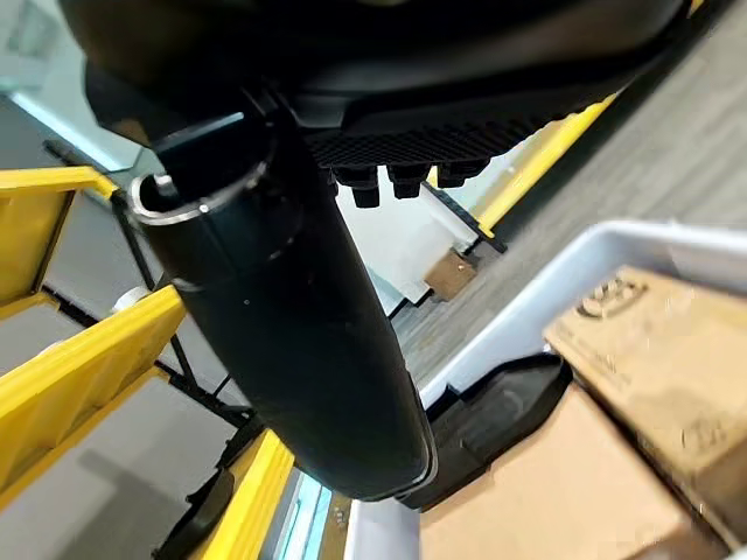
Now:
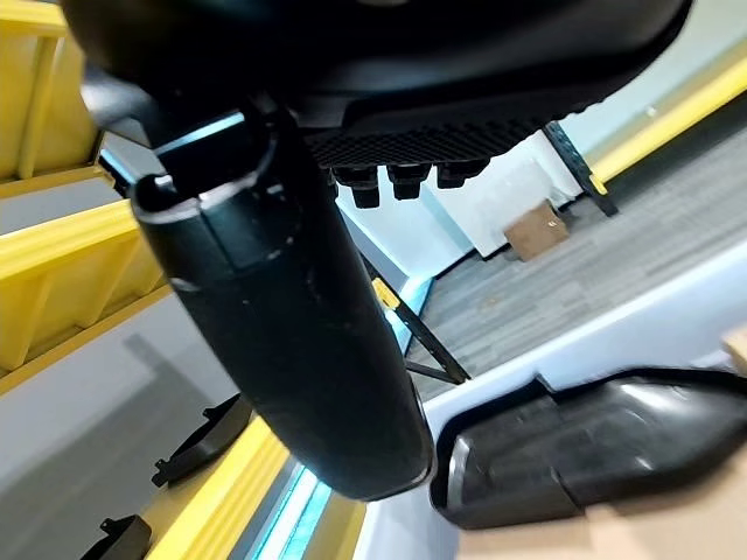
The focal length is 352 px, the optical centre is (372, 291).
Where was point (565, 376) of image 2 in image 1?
[465, 381]
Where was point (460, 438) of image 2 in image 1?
hidden
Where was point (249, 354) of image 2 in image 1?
on the gripper
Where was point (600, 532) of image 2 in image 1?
[498, 474]
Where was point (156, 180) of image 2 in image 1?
on the gripper
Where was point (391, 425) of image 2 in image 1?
on the gripper
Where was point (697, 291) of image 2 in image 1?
[514, 309]
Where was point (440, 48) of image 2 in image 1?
on the gripper
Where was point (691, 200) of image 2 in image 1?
[553, 232]
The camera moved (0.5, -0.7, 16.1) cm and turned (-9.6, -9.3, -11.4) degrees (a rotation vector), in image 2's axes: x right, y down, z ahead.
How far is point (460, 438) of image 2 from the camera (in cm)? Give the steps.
Match in image 1: hidden, so can't triangulate
Depth by eye ≈ 42.3 cm
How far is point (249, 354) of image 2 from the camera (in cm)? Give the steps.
Match in image 1: it moves with the camera, so can't triangulate
Depth by eye ≈ 6.0 cm
